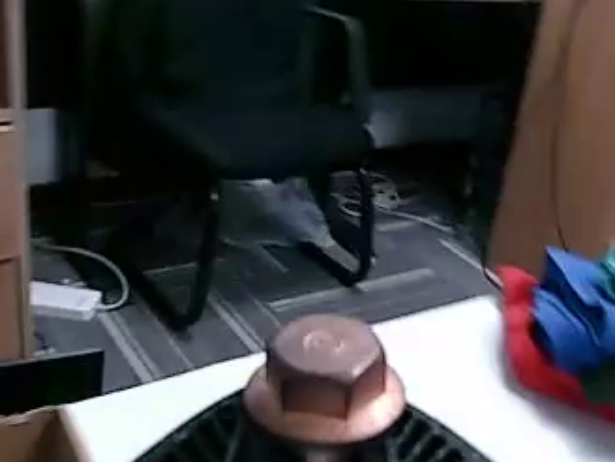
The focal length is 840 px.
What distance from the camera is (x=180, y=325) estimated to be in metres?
1.863

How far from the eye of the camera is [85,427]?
1.462ft

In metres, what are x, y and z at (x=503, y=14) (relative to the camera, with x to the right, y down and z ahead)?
(0.637, -0.703, 2.743)

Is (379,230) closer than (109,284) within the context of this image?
No

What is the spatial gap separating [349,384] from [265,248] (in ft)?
7.032

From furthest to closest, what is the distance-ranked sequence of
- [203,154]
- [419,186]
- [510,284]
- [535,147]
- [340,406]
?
1. [419,186]
2. [535,147]
3. [203,154]
4. [510,284]
5. [340,406]

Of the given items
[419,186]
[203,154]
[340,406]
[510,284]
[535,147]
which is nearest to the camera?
[340,406]

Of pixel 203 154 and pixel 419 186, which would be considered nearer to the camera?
pixel 203 154

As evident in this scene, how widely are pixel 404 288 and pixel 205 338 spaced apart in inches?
22.00

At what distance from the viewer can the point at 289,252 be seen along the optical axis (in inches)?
88.48

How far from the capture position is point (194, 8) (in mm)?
1931

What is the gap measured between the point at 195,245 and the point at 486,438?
1.823 m

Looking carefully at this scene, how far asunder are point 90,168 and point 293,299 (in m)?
0.619

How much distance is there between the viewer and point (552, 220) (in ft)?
6.786

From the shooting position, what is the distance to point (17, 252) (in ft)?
4.097

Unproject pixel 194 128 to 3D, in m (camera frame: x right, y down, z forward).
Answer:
(-0.241, -0.217, 1.832)

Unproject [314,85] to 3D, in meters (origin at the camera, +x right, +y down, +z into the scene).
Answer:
(0.017, -0.365, 2.145)

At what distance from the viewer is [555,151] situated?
2026 mm

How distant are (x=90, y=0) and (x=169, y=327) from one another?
2.504 feet

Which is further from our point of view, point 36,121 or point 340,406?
point 36,121

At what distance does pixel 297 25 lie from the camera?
2.037 m

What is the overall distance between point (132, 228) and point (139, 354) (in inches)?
23.29

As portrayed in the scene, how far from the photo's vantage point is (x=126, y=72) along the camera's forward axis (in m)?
1.956
